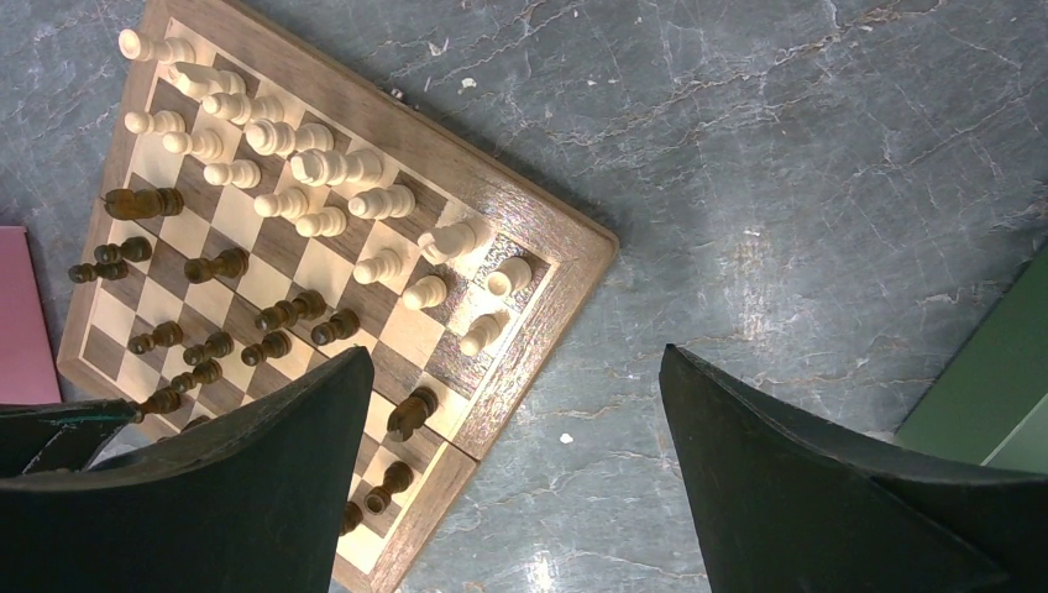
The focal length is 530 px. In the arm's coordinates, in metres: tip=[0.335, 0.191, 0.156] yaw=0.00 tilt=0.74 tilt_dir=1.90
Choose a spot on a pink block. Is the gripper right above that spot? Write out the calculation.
Pink block: at (27, 363)
Going straight down, the gripper lands at: (584, 288)
Error right in the picture: about -0.414 m
Error up in the picture: about -0.073 m
Picture right, in the arm's axes = (cos(yaw), sin(yaw)) = (cos(0.00), sin(0.00)) = (1.000, 0.000)
Picture up, in the arm's axes = (-sin(yaw), cos(yaw)) = (0.000, 1.000)
Move = error right * picture right + error up * picture up = -0.414 * (1.000, 0.000) + (-0.073) * (0.000, 1.000) = (-0.414, -0.073) m
New position = tip + move = (0.335, 0.191) + (-0.414, -0.073) = (-0.079, 0.118) m
Distance to move = sqrt((-0.414)^2 + (-0.073)^2) = 0.420 m
Lined up (within 0.02 m)? 0.420 >= 0.02, so no
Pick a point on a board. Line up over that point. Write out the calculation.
Board: at (464, 185)
Going straight down, the gripper lands at: (584, 288)
Error right in the picture: about -0.061 m
Error up in the picture: about 0.050 m
Picture right, in the arm's axes = (cos(yaw), sin(yaw)) = (cos(0.00), sin(0.00)) = (1.000, 0.000)
Picture up, in the arm's axes = (-sin(yaw), cos(yaw)) = (0.000, 1.000)
Move = error right * picture right + error up * picture up = -0.061 * (1.000, 0.000) + 0.050 * (0.000, 1.000) = (-0.061, 0.050) m
New position = tip + move = (0.335, 0.191) + (-0.061, 0.050) = (0.274, 0.241) m
Distance to move = sqrt((-0.061)^2 + 0.050^2) = 0.079 m
Lined up before the move (within 0.02 m)? 0.079 >= 0.02, so no
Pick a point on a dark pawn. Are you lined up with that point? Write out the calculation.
Dark pawn: at (228, 266)
Going straight down, the gripper lands at: (584, 288)
Error right in the picture: about -0.200 m
Error up in the picture: about 0.008 m
Picture right, in the arm's axes = (cos(yaw), sin(yaw)) = (cos(0.00), sin(0.00)) = (1.000, 0.000)
Picture up, in the arm's axes = (-sin(yaw), cos(yaw)) = (0.000, 1.000)
Move = error right * picture right + error up * picture up = -0.200 * (1.000, 0.000) + 0.008 * (0.000, 1.000) = (-0.200, 0.008) m
New position = tip + move = (0.335, 0.191) + (-0.200, 0.008) = (0.135, 0.199) m
Distance to move = sqrt((-0.200)^2 + 0.008^2) = 0.200 m
Lined up (within 0.02 m)? 0.200 >= 0.02, so no
